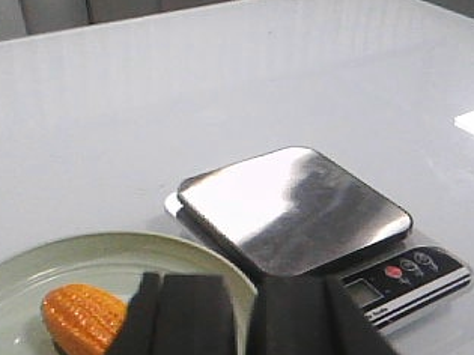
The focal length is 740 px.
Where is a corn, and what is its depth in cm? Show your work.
Position in the image: (83, 316)
Edges: (60, 346), (98, 289)
Span in the image = √((98 − 60)² + (346 − 289)²) = 69 px
True span ≈ 3.9 cm
Distance from the camera = focal length × true span ÷ span in the image = 740 × 3.9 ÷ 69 = 41.8 cm
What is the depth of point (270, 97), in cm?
80.4
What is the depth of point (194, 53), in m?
0.908
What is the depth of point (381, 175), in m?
0.667
